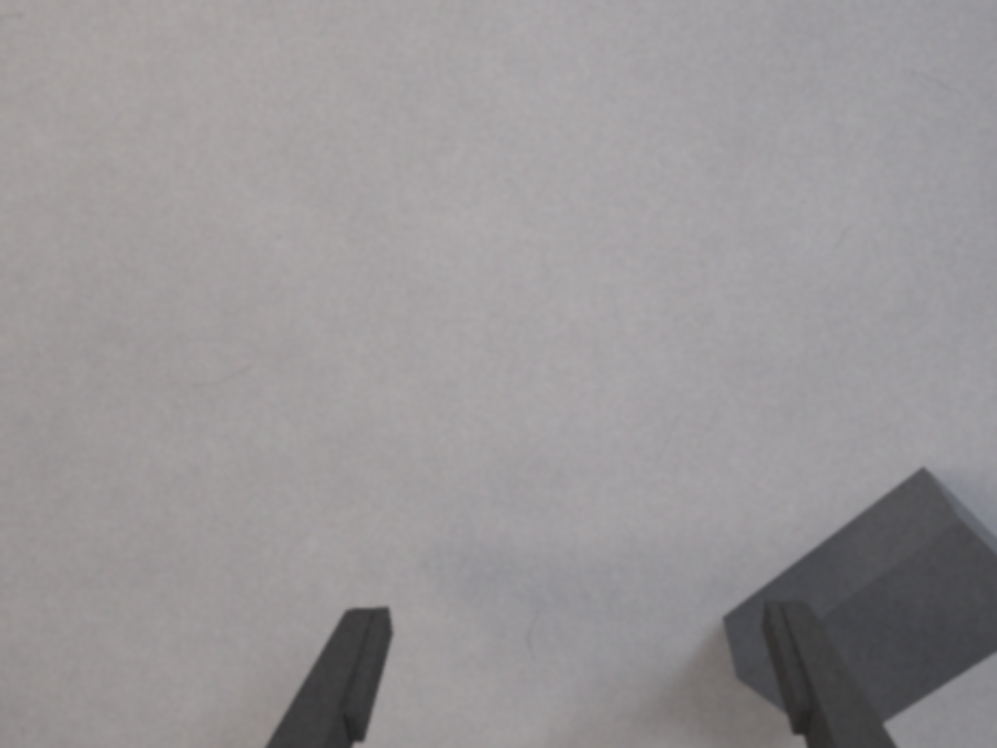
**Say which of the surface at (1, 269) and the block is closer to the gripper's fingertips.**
the block

